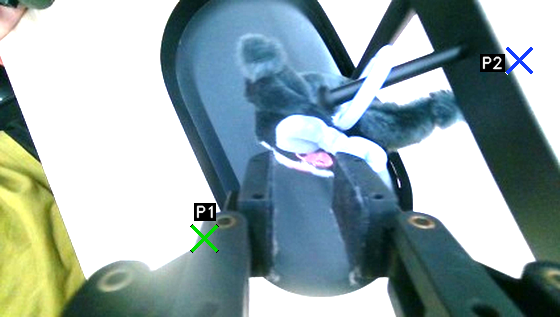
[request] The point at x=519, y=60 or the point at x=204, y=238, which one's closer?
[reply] the point at x=204, y=238
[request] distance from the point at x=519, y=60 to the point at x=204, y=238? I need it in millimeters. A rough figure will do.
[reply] approximately 320 mm
